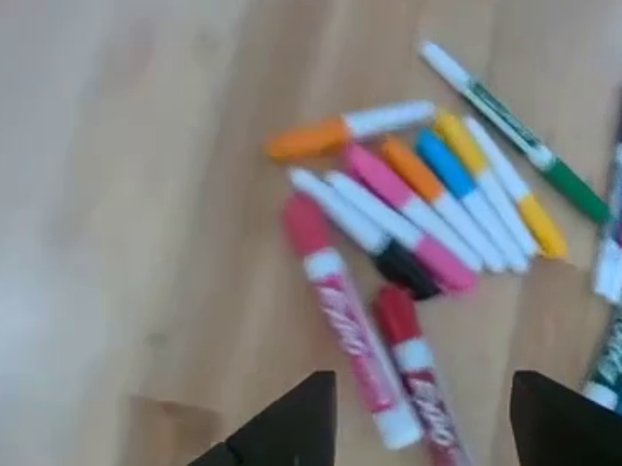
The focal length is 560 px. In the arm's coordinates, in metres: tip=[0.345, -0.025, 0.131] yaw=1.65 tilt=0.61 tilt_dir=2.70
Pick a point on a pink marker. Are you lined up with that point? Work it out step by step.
Pink marker: at (304, 221)
Spot straight below the gripper: (296, 399)
Offset right in the image ≈ -0.002 m
Offset up in the image ≈ 0.076 m
Image right, in the arm's axes = (cos(yaw), sin(yaw)) = (cos(1.65), sin(1.65)) = (-0.079, 0.997)
Image up, in the arm's axes = (-sin(yaw), cos(yaw)) = (-0.997, -0.079)
Move = offset right * image right + offset up * image up = -0.002 * (-0.079, 0.997) + 0.076 * (-0.997, -0.079) = (-0.076, -0.008) m
New position = tip + move = (0.345, -0.025) + (-0.076, -0.008) = (0.269, -0.033) m
Length of the move = sqrt((-0.076)^2 + (-0.008)^2) = 0.076 m
Lined up (within 0.02 m)? 0.076 >= 0.02, so no
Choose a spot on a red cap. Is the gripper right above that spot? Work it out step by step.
Red cap: at (396, 312)
Spot straight below the gripper: (296, 399)
Offset right in the image ≈ 0.042 m
Offset up in the image ≈ 0.039 m
Image right, in the arm's axes = (cos(yaw), sin(yaw)) = (cos(1.65), sin(1.65)) = (-0.079, 0.997)
Image up, in the arm's axes = (-sin(yaw), cos(yaw)) = (-0.997, -0.079)
Move = offset right * image right + offset up * image up = 0.042 * (-0.079, 0.997) + 0.039 * (-0.997, -0.079) = (-0.042, 0.039) m
New position = tip + move = (0.345, -0.025) + (-0.042, 0.039) = (0.303, 0.014) m
Length of the move = sqrt((-0.042)^2 + 0.039^2) = 0.057 m
Lined up (within 0.02 m)? 0.057 >= 0.02, so no
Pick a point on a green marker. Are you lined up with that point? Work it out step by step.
Green marker: at (475, 93)
Spot straight below the gripper: (296, 399)
Offset right in the image ≈ 0.086 m
Offset up in the image ≈ 0.156 m
Image right, in the arm's axes = (cos(yaw), sin(yaw)) = (cos(1.65), sin(1.65)) = (-0.079, 0.997)
Image up, in the arm's axes = (-sin(yaw), cos(yaw)) = (-0.997, -0.079)
Move = offset right * image right + offset up * image up = 0.086 * (-0.079, 0.997) + 0.156 * (-0.997, -0.079) = (-0.162, 0.073) m
New position = tip + move = (0.345, -0.025) + (-0.162, 0.073) = (0.183, 0.048) m
Length of the move = sqrt((-0.162)^2 + 0.073^2) = 0.178 m
Lined up (within 0.02 m)? 0.178 >= 0.02, so no
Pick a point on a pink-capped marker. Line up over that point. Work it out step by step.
Pink-capped marker: at (377, 175)
Spot straight below the gripper: (296, 399)
Offset right in the image ≈ 0.032 m
Offset up in the image ≈ 0.103 m
Image right, in the arm's axes = (cos(yaw), sin(yaw)) = (cos(1.65), sin(1.65)) = (-0.079, 0.997)
Image up, in the arm's axes = (-sin(yaw), cos(yaw)) = (-0.997, -0.079)
Move = offset right * image right + offset up * image up = 0.032 * (-0.079, 0.997) + 0.103 * (-0.997, -0.079) = (-0.105, 0.024) m
New position = tip + move = (0.345, -0.025) + (-0.105, 0.024) = (0.240, -0.001) m
Length of the move = sqrt((-0.105)^2 + 0.024^2) = 0.108 m
Lined up already (within 0.02 m)? 0.108 >= 0.02, so no
